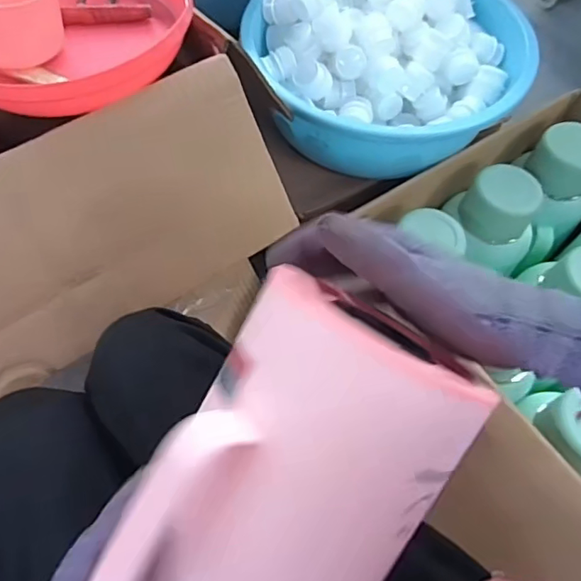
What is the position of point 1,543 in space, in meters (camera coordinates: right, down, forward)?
(-0.194, 0.165, 0.361)

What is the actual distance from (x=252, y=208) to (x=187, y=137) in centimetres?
9.2

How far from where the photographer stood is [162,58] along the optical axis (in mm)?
440

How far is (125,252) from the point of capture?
1.539 ft

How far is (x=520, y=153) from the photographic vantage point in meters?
0.791

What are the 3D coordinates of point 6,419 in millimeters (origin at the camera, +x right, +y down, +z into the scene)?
(-213, 94, 397)

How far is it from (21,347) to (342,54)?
51.9cm

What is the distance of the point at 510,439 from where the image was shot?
553mm

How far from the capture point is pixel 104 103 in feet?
1.415

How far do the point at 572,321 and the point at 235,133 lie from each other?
0.329 metres

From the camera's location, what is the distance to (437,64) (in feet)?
2.290

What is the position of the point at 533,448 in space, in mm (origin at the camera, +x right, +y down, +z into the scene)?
(227, 146, 544)

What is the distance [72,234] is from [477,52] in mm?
561

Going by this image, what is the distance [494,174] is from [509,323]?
0.476 meters

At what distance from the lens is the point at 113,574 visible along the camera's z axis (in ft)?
0.808

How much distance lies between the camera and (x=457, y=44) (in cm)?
69.8

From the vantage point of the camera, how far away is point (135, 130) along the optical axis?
454 mm
